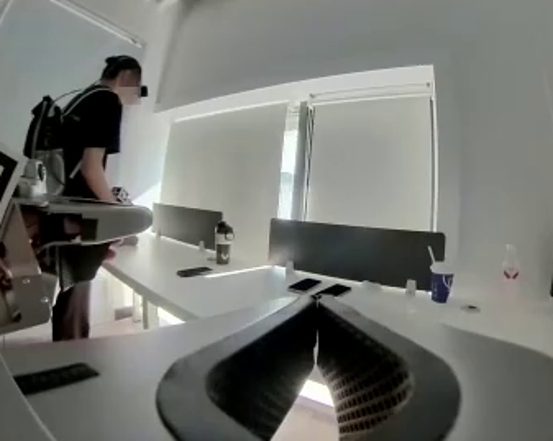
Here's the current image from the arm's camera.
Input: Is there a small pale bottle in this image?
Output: Yes.
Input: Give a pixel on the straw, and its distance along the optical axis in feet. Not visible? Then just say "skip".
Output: <432, 258>, 2.7ft
